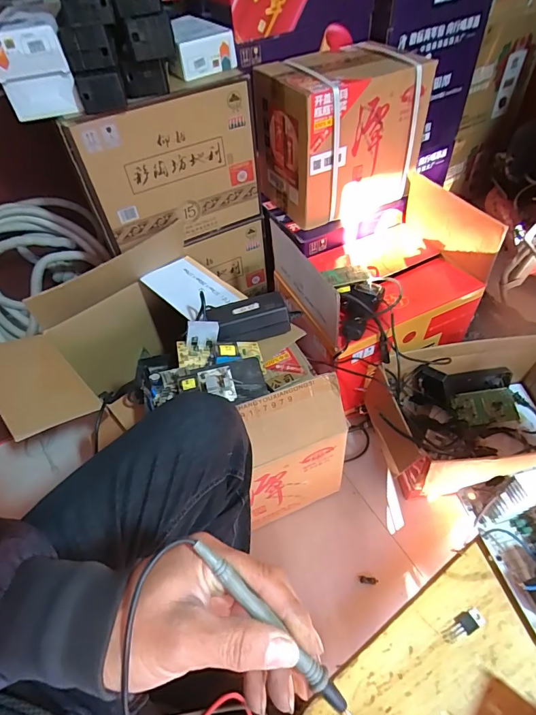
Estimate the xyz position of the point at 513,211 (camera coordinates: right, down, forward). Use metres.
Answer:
(0.743, -0.441, 1.208)

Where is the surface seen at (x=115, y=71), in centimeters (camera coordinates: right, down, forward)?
(-26.2, -48.9, 68.5)

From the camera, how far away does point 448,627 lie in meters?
0.269

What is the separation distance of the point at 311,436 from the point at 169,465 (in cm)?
25.8

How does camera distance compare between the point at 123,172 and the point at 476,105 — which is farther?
the point at 476,105

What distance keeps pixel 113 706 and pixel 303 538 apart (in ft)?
1.665

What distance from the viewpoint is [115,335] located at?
40.15 inches

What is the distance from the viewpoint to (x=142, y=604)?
0.222 metres

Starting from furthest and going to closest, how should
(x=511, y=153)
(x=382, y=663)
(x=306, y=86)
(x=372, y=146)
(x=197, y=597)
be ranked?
(x=511, y=153) > (x=372, y=146) > (x=306, y=86) > (x=382, y=663) > (x=197, y=597)

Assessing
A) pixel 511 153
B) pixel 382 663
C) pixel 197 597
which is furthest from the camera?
pixel 511 153

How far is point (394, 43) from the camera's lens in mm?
925

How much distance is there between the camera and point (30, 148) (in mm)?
976

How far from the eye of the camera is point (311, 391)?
61.0cm

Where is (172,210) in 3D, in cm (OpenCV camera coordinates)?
(-22.0, -33.8, 92.2)

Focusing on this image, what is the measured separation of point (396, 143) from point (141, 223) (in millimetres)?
603

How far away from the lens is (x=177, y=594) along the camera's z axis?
0.229 meters

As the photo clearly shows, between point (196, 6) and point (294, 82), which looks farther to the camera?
point (196, 6)

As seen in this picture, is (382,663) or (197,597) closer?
(197,597)

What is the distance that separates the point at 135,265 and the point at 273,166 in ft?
1.343

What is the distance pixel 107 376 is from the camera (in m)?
1.066

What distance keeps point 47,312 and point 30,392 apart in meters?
0.191

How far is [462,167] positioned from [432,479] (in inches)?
45.85

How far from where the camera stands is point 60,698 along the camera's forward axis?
1.240 ft
